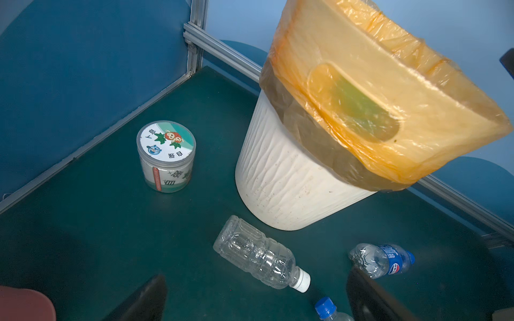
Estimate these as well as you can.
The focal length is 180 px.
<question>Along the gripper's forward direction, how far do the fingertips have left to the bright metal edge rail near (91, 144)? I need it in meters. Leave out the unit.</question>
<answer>0.26</answer>
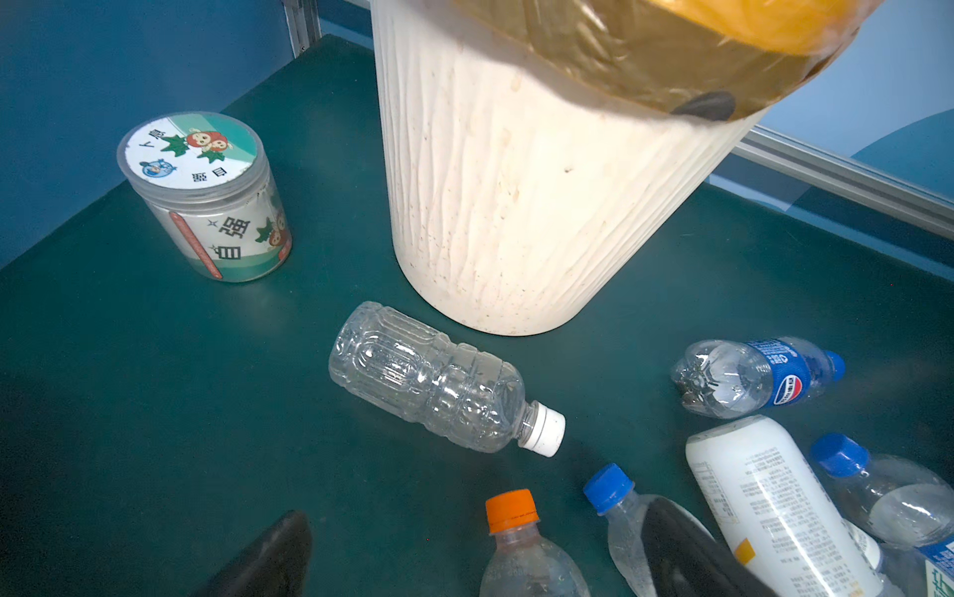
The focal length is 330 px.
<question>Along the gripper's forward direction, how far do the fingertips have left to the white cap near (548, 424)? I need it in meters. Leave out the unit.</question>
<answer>0.10</answer>
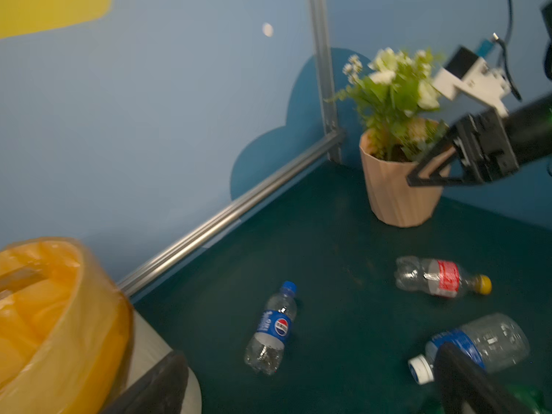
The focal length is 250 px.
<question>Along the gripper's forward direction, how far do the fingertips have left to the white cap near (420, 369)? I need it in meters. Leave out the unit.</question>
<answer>0.17</answer>
